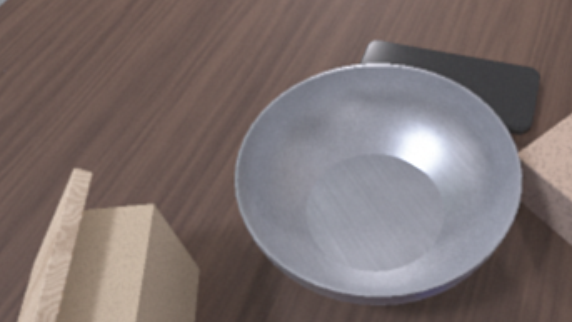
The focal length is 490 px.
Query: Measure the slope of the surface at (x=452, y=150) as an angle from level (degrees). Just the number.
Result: 42
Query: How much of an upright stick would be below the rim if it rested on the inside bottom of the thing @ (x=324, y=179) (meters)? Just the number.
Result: 0.054
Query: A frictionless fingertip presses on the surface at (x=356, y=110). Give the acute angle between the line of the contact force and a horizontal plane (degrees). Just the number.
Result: 39
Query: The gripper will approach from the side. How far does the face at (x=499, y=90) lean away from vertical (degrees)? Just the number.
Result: 90
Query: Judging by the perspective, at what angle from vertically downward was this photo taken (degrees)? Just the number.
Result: 38
